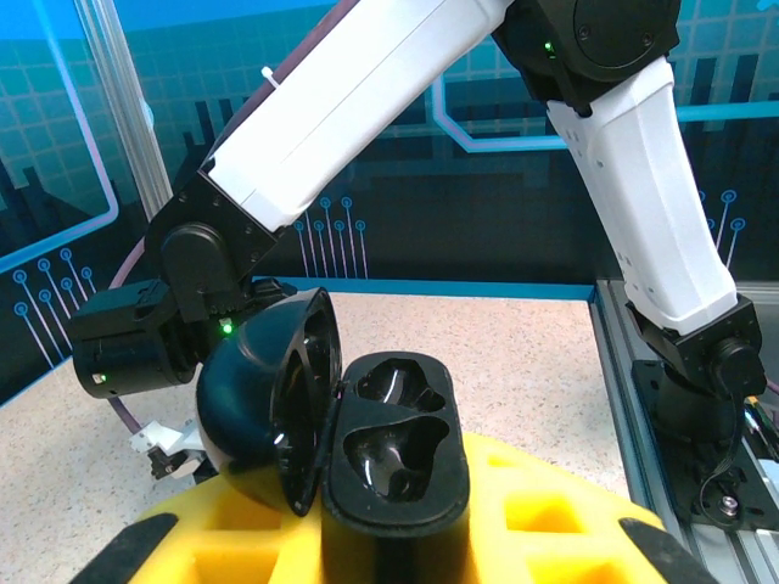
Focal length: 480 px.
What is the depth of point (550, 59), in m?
0.258
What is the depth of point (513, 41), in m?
0.287
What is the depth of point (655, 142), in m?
0.279
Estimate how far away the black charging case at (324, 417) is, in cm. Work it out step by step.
Physical size: about 4.0 cm
Endpoints: (217, 349), (466, 506)
Apparent size = sqrt((466 - 217)^2 + (506 - 349)^2) = 294 px
Distance = focal length * physical size / apparent size = 480 * 4.0 / 294 = 6.5 cm
